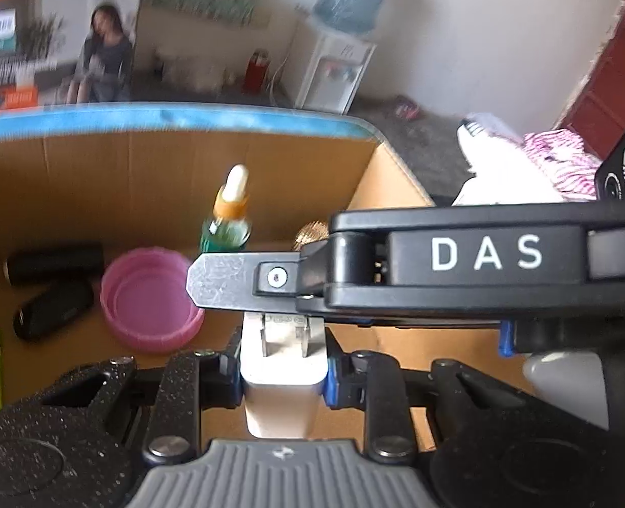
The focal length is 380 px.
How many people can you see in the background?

There is one person in the background.

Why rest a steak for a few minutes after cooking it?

So it keeps more of its juices.

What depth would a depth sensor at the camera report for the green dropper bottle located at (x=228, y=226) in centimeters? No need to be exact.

25

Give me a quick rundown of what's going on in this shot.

A black gripper marked DAS is holding a white plug over an open cardboard box. In the box are a pink round lid, a green dropper bottle and a couple of black items. Behind it is a room with a water dispenser and a seated person.

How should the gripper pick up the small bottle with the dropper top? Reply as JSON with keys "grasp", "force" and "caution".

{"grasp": "close on the sides of the bottle body, below the collar", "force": "gentle but firm", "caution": "don't squeeze the rubber bulb, and keep it upright in case it leaks"}

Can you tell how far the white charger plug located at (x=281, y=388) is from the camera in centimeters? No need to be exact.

11

